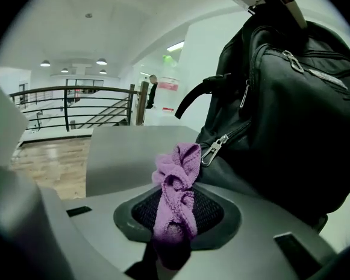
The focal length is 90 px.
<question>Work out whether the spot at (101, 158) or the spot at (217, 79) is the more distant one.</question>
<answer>The spot at (101, 158)</answer>
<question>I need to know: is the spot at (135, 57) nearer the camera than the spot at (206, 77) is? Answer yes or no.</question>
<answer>No</answer>
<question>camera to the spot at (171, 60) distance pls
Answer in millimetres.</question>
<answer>631 millimeters</answer>
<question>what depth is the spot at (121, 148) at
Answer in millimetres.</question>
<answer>348 millimeters</answer>
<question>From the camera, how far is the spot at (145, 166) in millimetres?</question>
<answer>294 millimeters</answer>
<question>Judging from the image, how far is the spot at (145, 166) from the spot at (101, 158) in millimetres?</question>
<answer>157 millimeters</answer>
